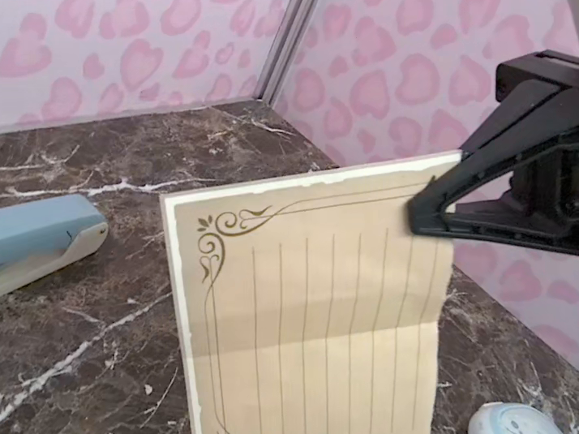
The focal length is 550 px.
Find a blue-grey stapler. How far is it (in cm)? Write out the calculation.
Position in the image: (10, 245)
Endpoints: (2, 207), (34, 280)
Apparent size = √((34 − 2)² + (280 − 207)²) = 80 px
True size ≈ 7.0 cm
Depth = focal length × true size / apparent size = 550 × 7.0 / 80 = 48.1 cm
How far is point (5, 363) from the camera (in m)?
0.43
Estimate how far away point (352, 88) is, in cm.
89.9
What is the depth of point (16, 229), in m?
0.45
